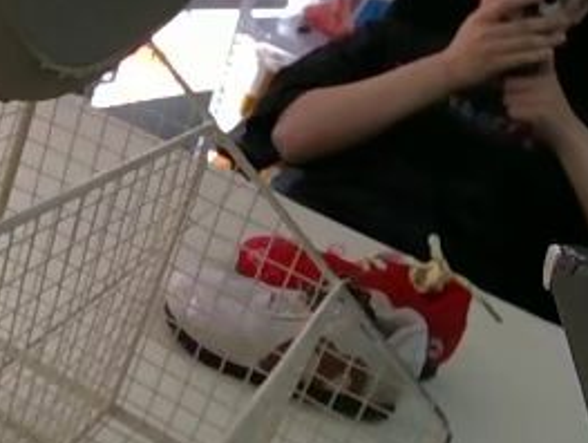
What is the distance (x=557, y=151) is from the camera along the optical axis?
1160 millimetres

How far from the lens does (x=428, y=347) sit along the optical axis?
2.038ft

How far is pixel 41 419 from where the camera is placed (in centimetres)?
41.2

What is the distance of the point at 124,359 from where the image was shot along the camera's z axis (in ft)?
1.39

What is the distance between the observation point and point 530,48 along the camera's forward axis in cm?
109.3

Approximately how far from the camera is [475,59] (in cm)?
109.9

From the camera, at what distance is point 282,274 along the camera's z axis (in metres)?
0.63
